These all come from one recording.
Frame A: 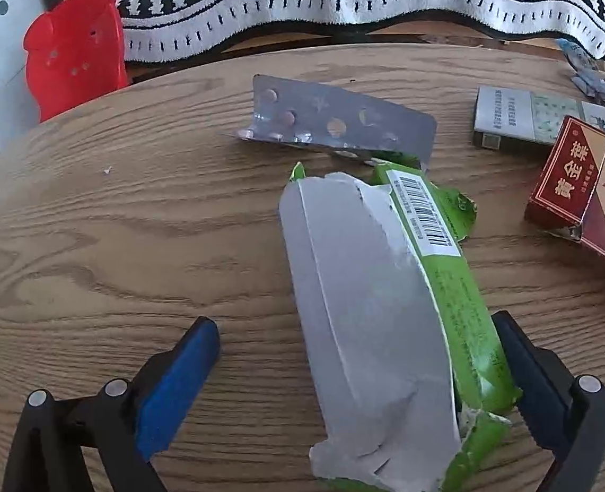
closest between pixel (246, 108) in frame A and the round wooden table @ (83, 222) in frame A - The round wooden table @ (83, 222) in frame A.
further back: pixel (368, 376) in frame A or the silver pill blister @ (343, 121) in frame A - The silver pill blister @ (343, 121) in frame A.
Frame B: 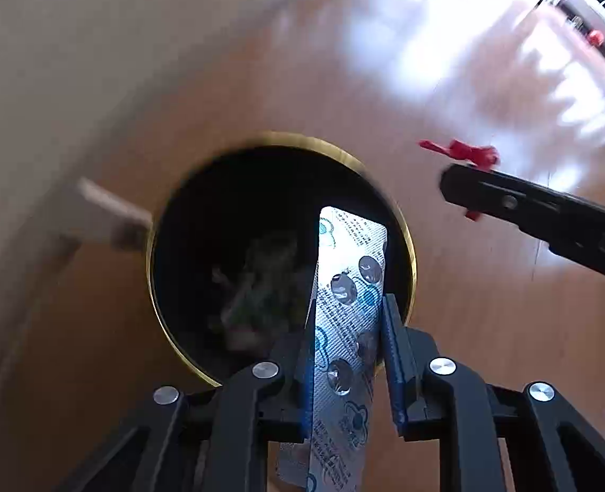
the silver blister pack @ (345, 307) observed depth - 10.6 cm.
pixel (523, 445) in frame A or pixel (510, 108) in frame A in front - Pixel (523, 445) in frame A.
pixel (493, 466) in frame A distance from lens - 8.1 cm.
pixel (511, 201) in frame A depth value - 13.9 cm.
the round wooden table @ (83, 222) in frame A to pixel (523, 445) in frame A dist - 24.9 cm.
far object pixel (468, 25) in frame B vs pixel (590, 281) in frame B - Pixel (468, 25) in frame B.
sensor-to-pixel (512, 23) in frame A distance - 55.0 cm.
